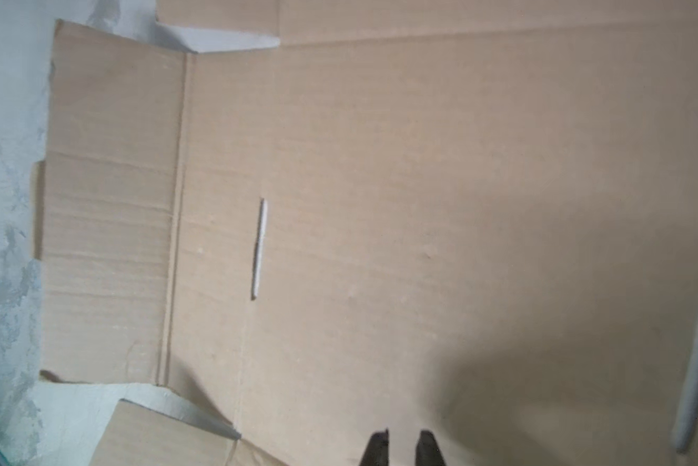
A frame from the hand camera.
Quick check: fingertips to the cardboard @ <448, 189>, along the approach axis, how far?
1.8in

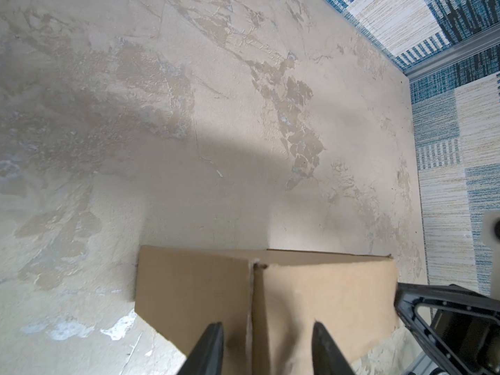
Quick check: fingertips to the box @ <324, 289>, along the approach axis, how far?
1.0in

